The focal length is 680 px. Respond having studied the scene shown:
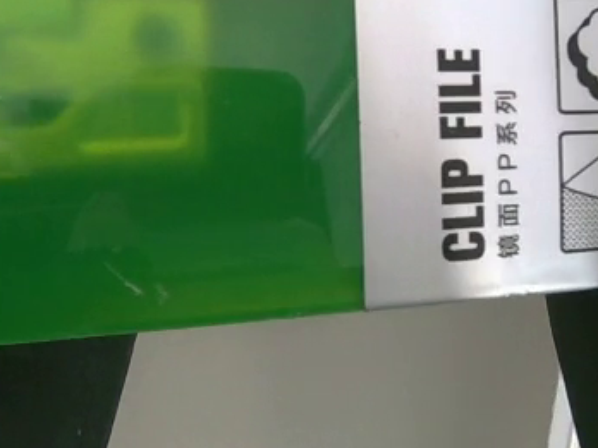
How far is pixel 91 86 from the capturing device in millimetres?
78

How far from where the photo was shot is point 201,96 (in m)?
0.08

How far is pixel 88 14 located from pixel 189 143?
0.060ft

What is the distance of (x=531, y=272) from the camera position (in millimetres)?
89

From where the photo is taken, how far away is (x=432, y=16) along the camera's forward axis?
0.08 meters

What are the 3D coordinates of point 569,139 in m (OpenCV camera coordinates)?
(0.037, -0.011, 0.088)

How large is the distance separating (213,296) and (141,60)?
0.03 metres

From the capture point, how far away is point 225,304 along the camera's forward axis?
0.08 metres

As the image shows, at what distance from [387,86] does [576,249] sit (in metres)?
0.04

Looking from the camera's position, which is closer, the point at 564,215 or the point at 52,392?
the point at 564,215

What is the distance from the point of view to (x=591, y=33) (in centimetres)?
8.6

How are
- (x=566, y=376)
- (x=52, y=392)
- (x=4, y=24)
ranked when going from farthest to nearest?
1. (x=566, y=376)
2. (x=52, y=392)
3. (x=4, y=24)

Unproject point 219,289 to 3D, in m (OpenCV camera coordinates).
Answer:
(-0.009, 0.008, 0.084)

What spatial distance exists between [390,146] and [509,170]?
0.055ft

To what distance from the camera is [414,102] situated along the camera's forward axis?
0.08 metres

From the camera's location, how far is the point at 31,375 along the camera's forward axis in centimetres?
10.4

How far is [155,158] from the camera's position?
0.262 ft

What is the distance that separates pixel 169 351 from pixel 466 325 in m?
0.09

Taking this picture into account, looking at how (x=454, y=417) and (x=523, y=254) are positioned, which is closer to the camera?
(x=523, y=254)

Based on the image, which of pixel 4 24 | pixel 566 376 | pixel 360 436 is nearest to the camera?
pixel 4 24

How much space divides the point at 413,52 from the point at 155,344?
13.3 cm

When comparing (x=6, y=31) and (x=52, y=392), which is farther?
(x=52, y=392)

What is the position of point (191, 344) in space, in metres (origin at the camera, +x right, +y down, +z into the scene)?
(-0.029, 0.033, 0.194)
